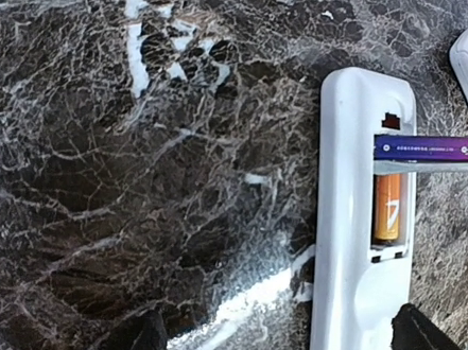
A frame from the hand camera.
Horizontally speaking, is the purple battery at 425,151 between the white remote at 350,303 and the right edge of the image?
Yes

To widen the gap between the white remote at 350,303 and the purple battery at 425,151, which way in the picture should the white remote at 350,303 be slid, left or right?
Left

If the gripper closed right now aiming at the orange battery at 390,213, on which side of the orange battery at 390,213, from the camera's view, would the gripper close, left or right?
Left

